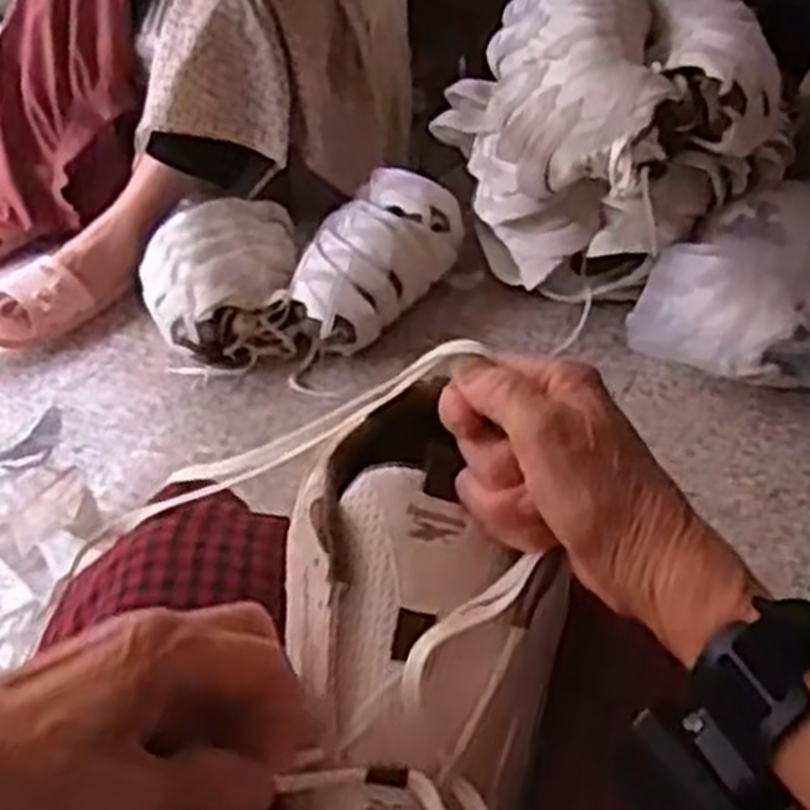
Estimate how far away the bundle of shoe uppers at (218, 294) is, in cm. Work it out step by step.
Edges: (218, 197), (218, 369)
Actual size: about 21.8 cm
Size in pixels = 369 - 197 = 172 px
Focal length: about 1030 px
Depth = focal length * actual size / size in pixels = 1030 * 21.8 / 172 = 130.5 cm
